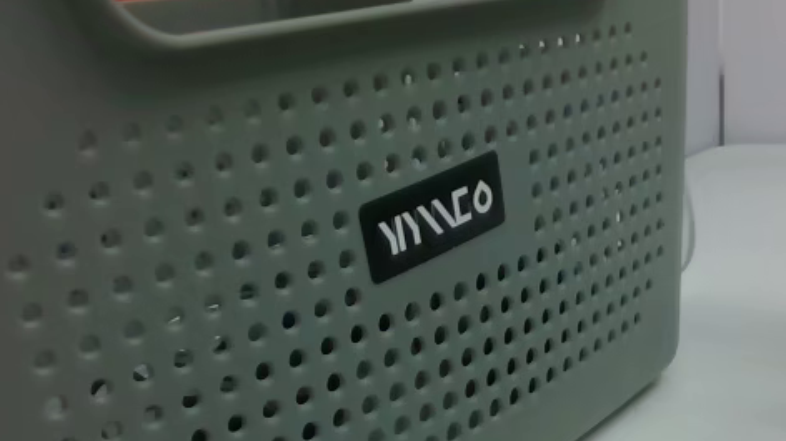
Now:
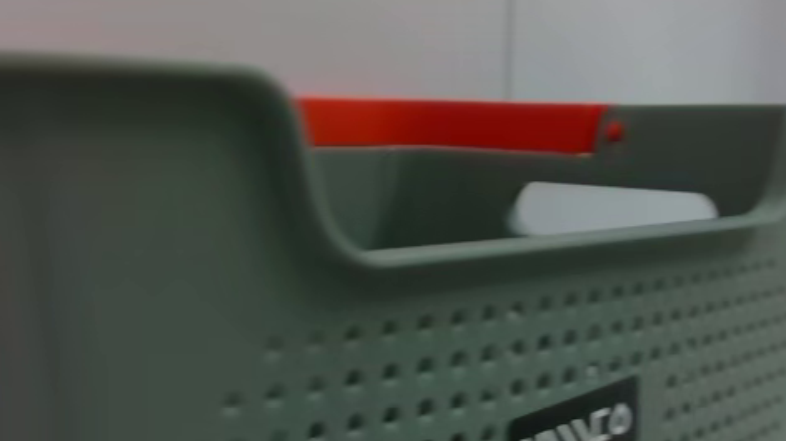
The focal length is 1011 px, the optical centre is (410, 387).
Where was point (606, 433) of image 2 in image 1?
[470, 213]
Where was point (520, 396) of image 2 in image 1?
[369, 180]
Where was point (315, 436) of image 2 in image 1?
[153, 234]
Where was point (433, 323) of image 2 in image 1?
[260, 109]
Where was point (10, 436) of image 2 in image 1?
out of view
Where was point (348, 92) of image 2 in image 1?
out of view
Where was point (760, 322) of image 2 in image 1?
[625, 90]
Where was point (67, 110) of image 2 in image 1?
out of view
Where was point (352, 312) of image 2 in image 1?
[165, 101]
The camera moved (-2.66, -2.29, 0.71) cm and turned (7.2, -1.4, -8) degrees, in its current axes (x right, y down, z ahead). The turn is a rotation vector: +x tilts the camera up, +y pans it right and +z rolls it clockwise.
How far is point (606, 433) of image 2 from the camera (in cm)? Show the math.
Same point in image 1: (470, 213)
Lens distortion: small
Corrected for the turn = (470, 213) rotated by (-7.2, 1.4, 8) degrees = (508, 353)
Disparity in x = 508 - 606 = -98 px
Pixels from centre = 508 - 410 = 98 px
Depth = (focal length * move right - pixels from centre * move ahead) / disparity = (1011 * (-2.66) - 98 * 0.71) / (-98) = (-2689.26 - 69.58) / (-98) = -2758.84 / (-98) = 28.2 cm
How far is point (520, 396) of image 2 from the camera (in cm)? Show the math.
Same point in image 1: (369, 180)
Lens distortion: small
Corrected for the turn = (369, 180) rotated by (-7.2, 1.4, 8) degrees = (414, 307)
Disparity in x = 414 - 520 = -106 px
Pixels from centre = 414 - 410 = 4 px
Depth = (focal length * move right - pixels from centre * move ahead) / disparity = (1011 * (-2.66) - 4 * 0.71) / (-106) = (-2689.26 - 2.84) / (-106) = -2692.1 / (-106) = 25.4 cm
